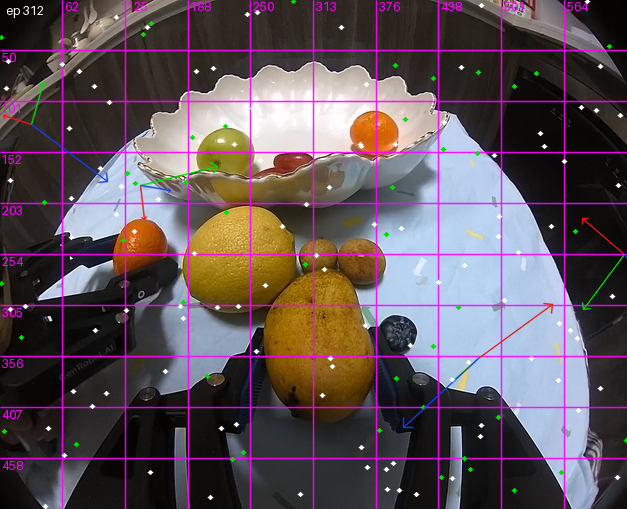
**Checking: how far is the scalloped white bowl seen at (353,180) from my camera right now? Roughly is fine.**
About 12 cm from the camera.

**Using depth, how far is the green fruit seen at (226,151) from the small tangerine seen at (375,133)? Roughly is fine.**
Close to 12 cm.

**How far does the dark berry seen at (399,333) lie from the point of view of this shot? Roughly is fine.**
Somewhere near 11 cm.

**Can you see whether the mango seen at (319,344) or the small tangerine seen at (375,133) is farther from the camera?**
The small tangerine, by depth.

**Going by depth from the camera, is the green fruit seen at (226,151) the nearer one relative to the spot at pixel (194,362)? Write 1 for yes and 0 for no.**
0

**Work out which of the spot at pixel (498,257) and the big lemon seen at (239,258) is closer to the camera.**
The big lemon seen at (239,258) is closer.

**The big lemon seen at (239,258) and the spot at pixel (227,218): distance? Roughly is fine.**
The distance is about 2 cm.

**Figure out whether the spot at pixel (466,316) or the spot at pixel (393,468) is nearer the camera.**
That's the spot at pixel (393,468).

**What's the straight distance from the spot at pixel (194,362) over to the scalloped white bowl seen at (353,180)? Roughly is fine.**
13 cm

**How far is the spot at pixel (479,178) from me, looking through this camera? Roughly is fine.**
Its depth is about 19 cm.

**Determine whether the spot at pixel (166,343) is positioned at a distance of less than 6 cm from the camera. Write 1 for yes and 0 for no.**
0

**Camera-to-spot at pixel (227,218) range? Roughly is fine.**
Estimated at 11 cm.

